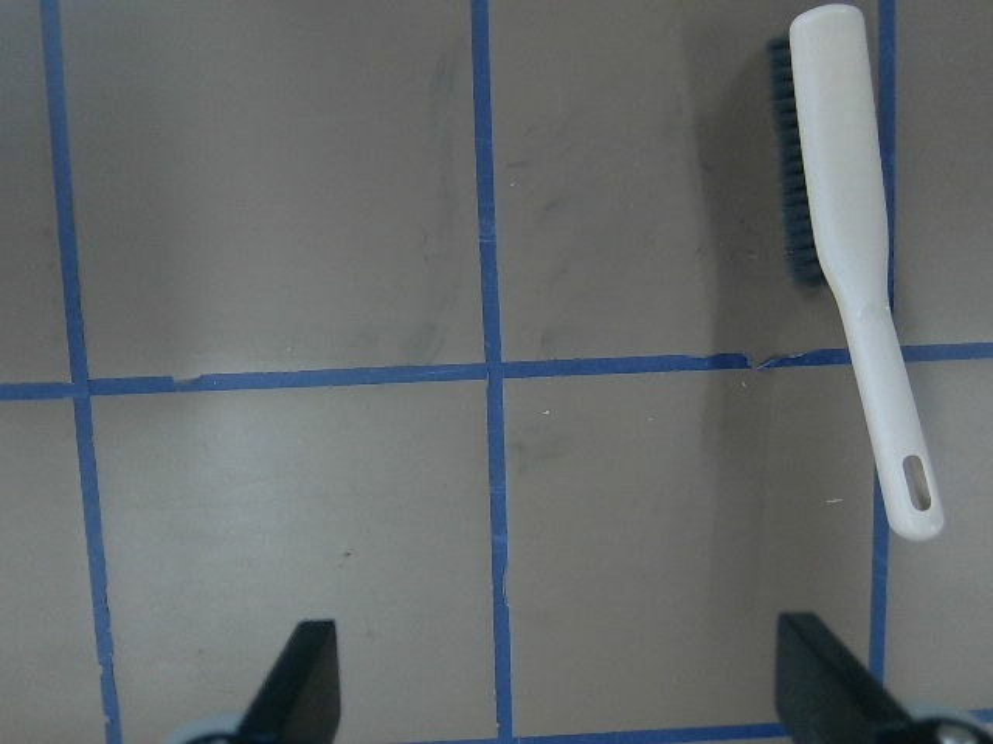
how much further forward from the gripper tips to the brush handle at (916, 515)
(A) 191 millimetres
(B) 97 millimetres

(A) 191 millimetres

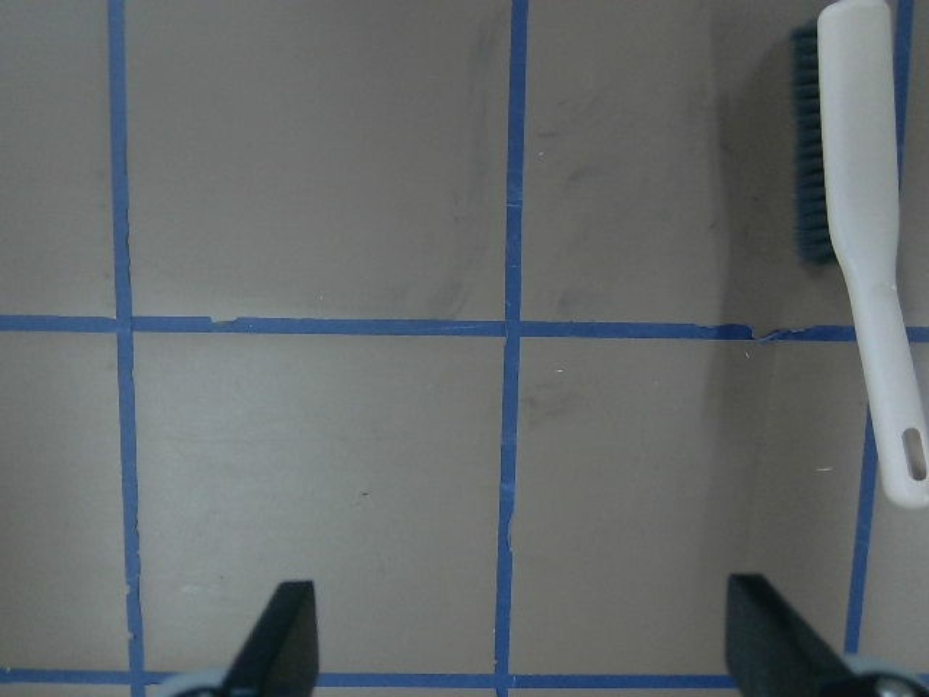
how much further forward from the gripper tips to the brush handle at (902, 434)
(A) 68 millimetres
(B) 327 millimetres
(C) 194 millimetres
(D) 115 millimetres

(C) 194 millimetres

